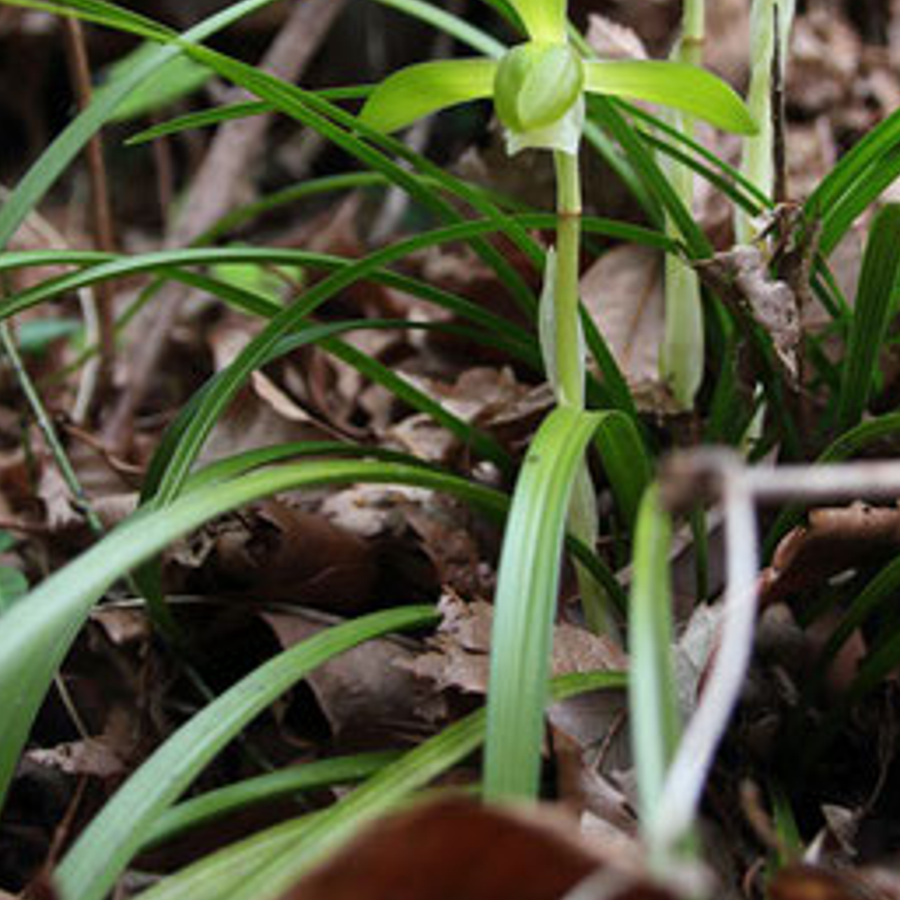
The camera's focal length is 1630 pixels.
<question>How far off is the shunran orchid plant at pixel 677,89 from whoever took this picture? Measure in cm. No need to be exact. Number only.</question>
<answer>27</answer>
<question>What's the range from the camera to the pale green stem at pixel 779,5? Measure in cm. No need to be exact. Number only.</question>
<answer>32</answer>
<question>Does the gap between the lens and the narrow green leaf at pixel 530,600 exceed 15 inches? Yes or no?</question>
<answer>No</answer>
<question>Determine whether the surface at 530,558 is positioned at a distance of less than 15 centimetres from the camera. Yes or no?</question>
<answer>No</answer>
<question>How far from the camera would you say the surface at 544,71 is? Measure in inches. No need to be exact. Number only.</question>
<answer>10</answer>
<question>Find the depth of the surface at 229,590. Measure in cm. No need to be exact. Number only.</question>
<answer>36</answer>
